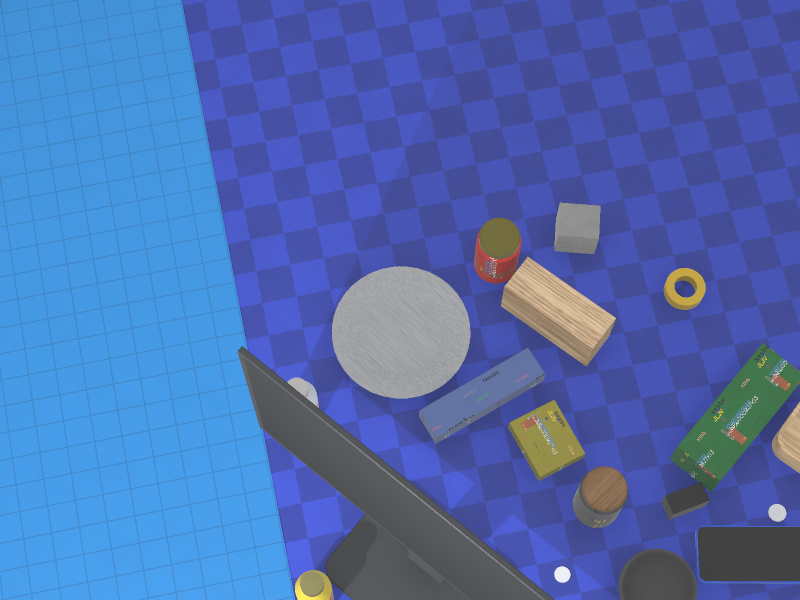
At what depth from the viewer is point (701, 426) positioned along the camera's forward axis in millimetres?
2271

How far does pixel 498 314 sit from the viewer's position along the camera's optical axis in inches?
94.28

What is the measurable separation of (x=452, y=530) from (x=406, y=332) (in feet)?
1.89

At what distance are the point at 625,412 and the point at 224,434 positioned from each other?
1115 mm

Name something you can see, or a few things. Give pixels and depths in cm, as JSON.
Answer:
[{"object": "block", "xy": [685, 500], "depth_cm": 226.9}, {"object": "box", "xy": [546, 440], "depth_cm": 230.8}]

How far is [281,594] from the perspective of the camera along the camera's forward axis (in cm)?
315.2

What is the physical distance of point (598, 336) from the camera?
2295mm

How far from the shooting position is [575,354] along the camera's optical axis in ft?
7.73

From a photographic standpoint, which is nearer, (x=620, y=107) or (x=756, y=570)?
(x=756, y=570)

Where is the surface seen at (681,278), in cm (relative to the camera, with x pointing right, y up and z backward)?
(39.8, 3.0, -240.2)

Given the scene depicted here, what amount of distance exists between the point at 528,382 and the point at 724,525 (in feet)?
1.07

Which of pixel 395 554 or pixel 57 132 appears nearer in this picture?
pixel 395 554

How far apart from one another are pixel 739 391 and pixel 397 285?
495 mm

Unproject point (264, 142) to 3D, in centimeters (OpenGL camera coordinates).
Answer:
(-19.8, 23.0, -248.0)

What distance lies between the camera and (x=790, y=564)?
227.3 cm

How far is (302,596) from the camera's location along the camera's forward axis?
85.29 inches

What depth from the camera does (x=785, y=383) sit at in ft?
7.51

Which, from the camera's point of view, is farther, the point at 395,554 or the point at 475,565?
the point at 395,554
